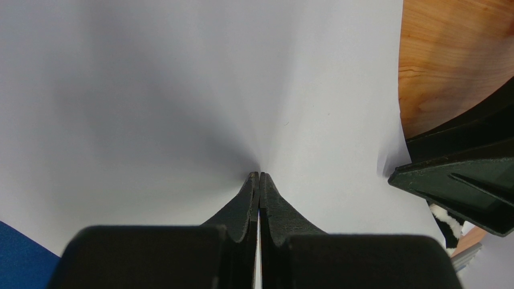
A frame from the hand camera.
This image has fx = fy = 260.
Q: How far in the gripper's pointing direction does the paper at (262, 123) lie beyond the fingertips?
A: 1.6 centimeters
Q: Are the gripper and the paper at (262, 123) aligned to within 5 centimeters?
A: Yes
